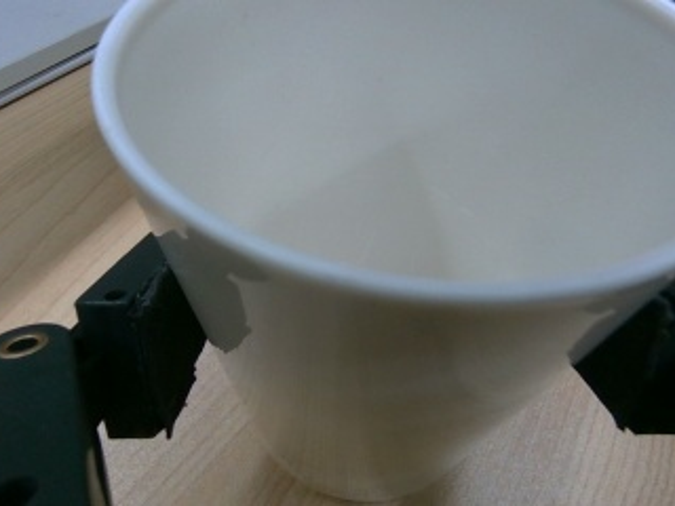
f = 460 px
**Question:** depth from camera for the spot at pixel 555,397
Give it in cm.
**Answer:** Somewhere near 13.4 cm.

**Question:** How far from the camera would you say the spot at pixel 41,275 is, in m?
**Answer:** Around 0.157 m.

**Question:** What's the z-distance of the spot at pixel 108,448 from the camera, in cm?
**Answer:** Somewhere near 12.4 cm.

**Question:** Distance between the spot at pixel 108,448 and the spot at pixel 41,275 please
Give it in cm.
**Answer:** Around 6.8 cm, point to point.

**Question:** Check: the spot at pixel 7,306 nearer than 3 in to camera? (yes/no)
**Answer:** no

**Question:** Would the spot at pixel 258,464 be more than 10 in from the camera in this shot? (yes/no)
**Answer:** no

